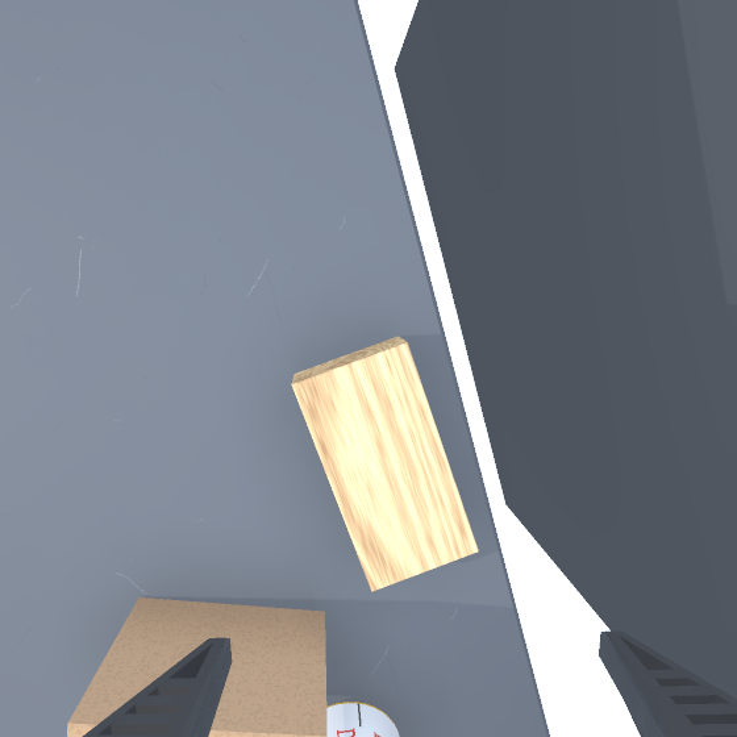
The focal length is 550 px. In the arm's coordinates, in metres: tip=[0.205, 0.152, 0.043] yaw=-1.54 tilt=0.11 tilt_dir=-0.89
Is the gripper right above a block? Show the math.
Block: at (384, 462)
Going straight down, the gripper lands at: (374, 490)
Error right in the image: about 0.005 m
Error up in the image: about 0.011 m
Image right, in the arm's axes = (cos(yaw), sin(yaw)) = (cos(-1.54), sin(-1.54)) = (0.031, -1.000)
Image up, in the arm's axes = (-sin(yaw), cos(yaw)) = (1.000, 0.031)
Move = error right * image right + error up * image up = 0.005 * (0.031, -1.000) + 0.011 * (1.000, 0.031) = (0.011, -0.005) m
Goal = tip + move = (0.205, 0.152) + (0.011, -0.005) = (0.216, 0.147) m
Distance to move = sqrt(0.011^2 + (-0.005)^2) = 0.012 m
Lined up (within 0.02 m)? 0.012 < 0.02, so yes
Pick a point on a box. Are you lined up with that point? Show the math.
Box: at (258, 677)
Going straight down, the gripper lands at: (374, 490)
Error right in the image: about -0.048 m
Error up in the image: about -0.065 m
Image right, in the arm's axes = (cos(yaw), sin(yaw)) = (cos(-1.54), sin(-1.54)) = (0.031, -1.000)
Image up, in the arm's axes = (-sin(yaw), cos(yaw)) = (1.000, 0.031)
Move = error right * image right + error up * image up = -0.048 * (0.031, -1.000) + (-0.065) * (1.000, 0.031) = (-0.066, 0.046) m
Goal = tip + move = (0.205, 0.152) + (-0.066, 0.046) = (0.139, 0.198) m
Distance to move = sqrt((-0.066)^2 + 0.046^2) = 0.080 m
Lined up (within 0.02 m)? 0.080 >= 0.02, so no
